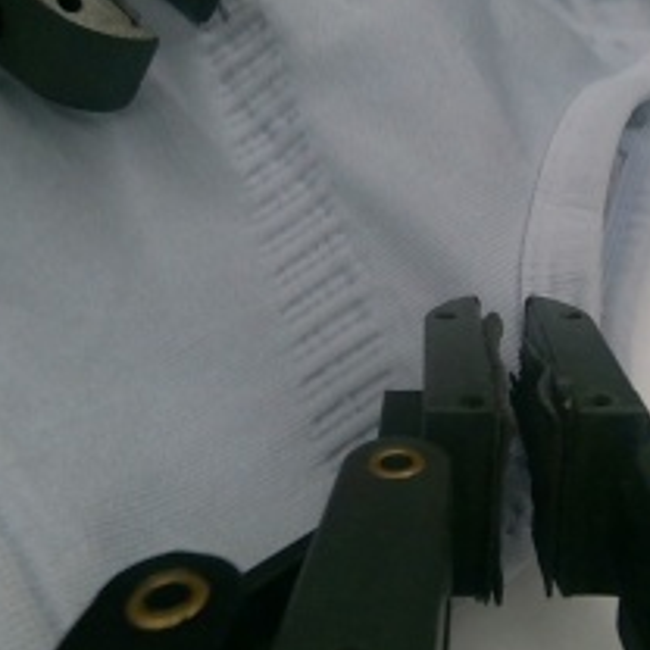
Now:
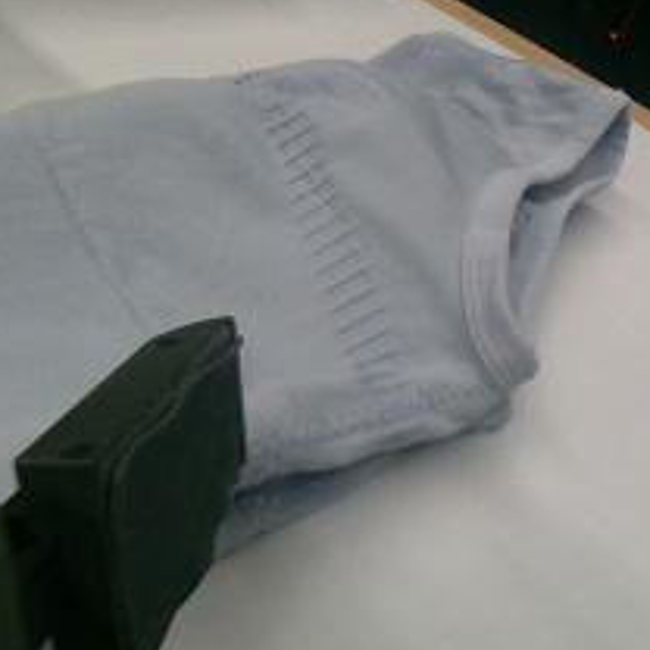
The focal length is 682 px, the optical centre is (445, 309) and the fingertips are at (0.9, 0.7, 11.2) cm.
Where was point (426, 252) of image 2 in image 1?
[464, 266]
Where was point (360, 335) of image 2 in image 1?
[351, 420]
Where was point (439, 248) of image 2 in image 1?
[484, 256]
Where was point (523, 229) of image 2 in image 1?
[616, 179]
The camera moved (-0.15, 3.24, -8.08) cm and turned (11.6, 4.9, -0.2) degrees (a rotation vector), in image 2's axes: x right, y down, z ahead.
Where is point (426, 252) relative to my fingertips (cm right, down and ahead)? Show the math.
Match in image 1: (464, 266)
Lens distortion: small
With the camera's turn undone = (464, 266) rotated by (-11.6, -4.9, 0.2) degrees = (405, 405)
Parallax in y = 405 - 252 = 153 px
Pixels from centre = 405 - 309 = 96 px
Depth = (focal length * move down - pixels from centre * move ahead) / parallax = (682 * 3.24 - 96 * (-8.08)) / 153 = (2209.68 - (-775.68)) / 153 = 2985.36 / 153 = 19.5 cm
Right of the camera = (x - centre x) * depth / focal length = (426 - 445) * 19.5 / 682 = -0.5 cm
Down from the camera = (y - centre y) * depth / focal length = (252 - 309) * 19.5 / 682 = -1.6 cm
Offset = (right, down, depth) - fingertips = (-0.5, -1.6, 19.5) - (0.9, 0.7, 11.2) = (-1.4, -2.3, 8.3) cm
Between the fingers? no
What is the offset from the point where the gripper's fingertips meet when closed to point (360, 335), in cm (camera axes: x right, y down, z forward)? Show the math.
Match in image 1: (351, 420)
Lens distortion: small
With the camera's turn undone = (351, 420) rotated by (-11.6, -4.9, 0.2) degrees = (283, 571)
Parallax in y = 571 - 335 = 236 px
Pixels from centre = 571 - 309 = 262 px
Depth = (focal length * move down - pixels from centre * move ahead) / parallax = (682 * 3.24 - 262 * (-8.08)) / 236 = (2209.68 - (-2116.96)) / 236 = 4326.64 / 236 = 18.3 cm
Right of the camera = (x - centre x) * depth / focal length = (360 - 445) * 18.3 / 682 = -2.3 cm
Down from the camera = (y - centre y) * depth / focal length = (335 - 309) * 18.3 / 682 = 0.7 cm
Offset = (right, down, depth) - fingertips = (-2.3, 0.7, 18.3) - (0.9, 0.7, 11.2) = (-3.2, 0.0, 7.1) cm
Between the fingers? no
